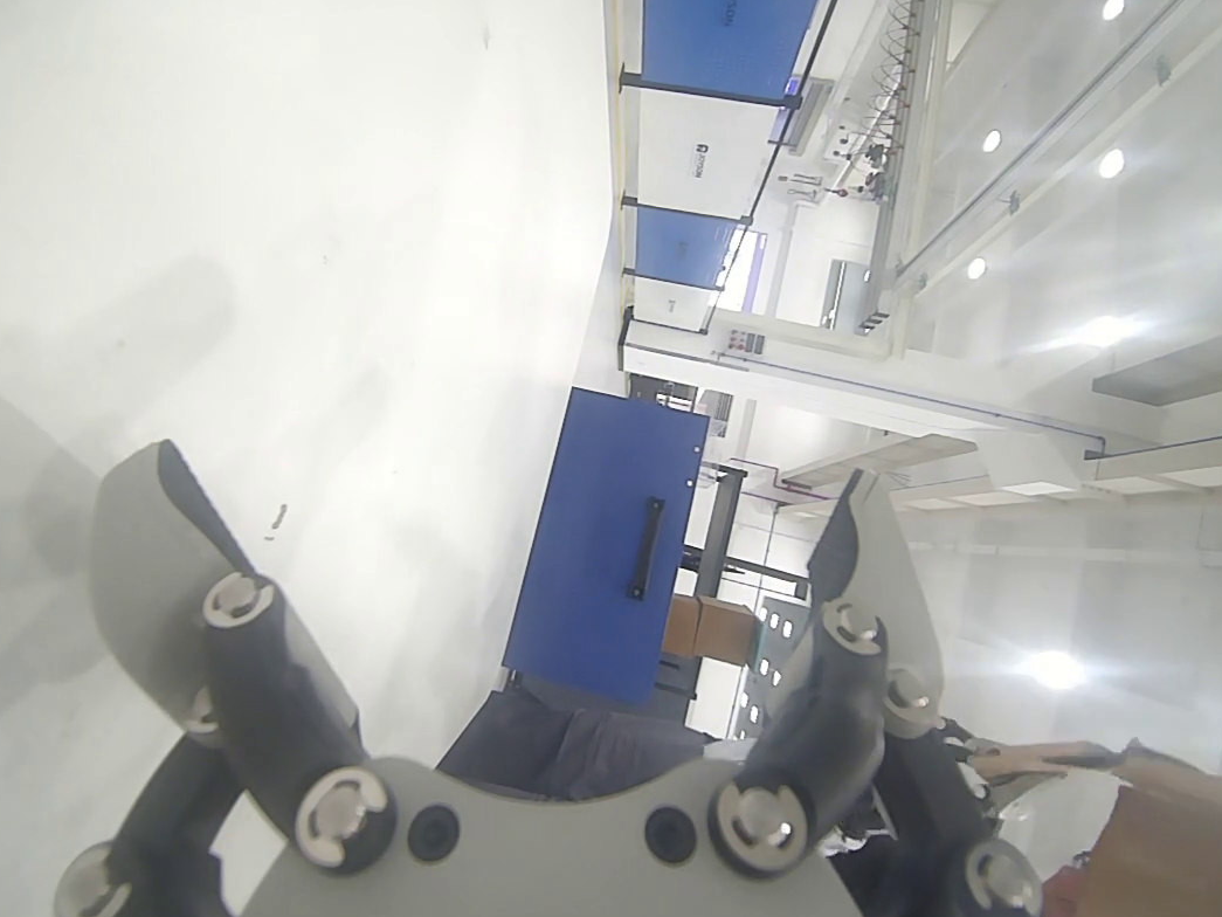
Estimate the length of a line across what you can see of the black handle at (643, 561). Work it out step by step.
True span ≈ 14.0 cm
Opposite edges: (635, 599), (657, 497)
Span in the image = √((657 − 635)² + (599 − 497)²) = 104 px
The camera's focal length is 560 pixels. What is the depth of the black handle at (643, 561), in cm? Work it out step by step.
Depth = focal length × true span / span in the image = 560 × 14.0 / 104 = 75.4 cm
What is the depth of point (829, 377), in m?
5.947
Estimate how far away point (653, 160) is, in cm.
439.2
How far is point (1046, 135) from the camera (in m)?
4.465
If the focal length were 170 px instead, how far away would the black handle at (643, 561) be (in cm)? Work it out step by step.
Depth = focal length × true span / span in the image = 170 × 14.0 / 104 = 22.9 cm
